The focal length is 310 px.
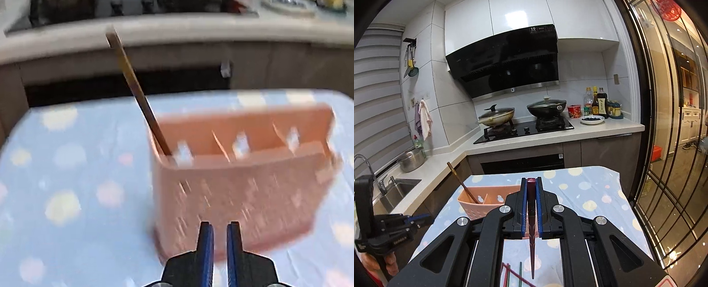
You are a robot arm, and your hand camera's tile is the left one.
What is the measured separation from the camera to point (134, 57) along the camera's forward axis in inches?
31.03

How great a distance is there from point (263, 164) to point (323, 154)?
0.193ft

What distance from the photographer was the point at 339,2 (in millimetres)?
1052

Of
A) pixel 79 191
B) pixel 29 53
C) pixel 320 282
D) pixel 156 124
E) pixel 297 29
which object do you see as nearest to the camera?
pixel 156 124

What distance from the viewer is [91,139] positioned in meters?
0.461

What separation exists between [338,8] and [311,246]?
1.126m

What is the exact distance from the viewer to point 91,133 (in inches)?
18.63

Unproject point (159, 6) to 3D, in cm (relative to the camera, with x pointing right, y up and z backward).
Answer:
(-6.5, 43.2, -91.7)

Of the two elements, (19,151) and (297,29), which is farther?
(297,29)

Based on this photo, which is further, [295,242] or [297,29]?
[297,29]

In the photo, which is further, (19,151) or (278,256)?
(19,151)

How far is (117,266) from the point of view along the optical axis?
0.300m

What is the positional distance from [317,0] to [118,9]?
808 millimetres

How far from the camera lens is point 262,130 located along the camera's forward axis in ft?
0.956

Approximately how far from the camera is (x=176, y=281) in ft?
0.268

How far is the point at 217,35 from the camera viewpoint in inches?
31.05

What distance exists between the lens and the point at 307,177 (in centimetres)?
25.8

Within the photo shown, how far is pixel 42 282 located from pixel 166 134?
0.200 metres

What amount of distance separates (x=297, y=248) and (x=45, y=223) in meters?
0.295

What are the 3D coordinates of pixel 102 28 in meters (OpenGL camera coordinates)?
(-0.197, 0.291, -0.741)

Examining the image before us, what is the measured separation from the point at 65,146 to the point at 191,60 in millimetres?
491

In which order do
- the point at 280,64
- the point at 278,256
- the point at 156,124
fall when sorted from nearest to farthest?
the point at 156,124
the point at 278,256
the point at 280,64

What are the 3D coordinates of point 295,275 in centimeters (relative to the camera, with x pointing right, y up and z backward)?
(12.1, -14.0, -28.9)
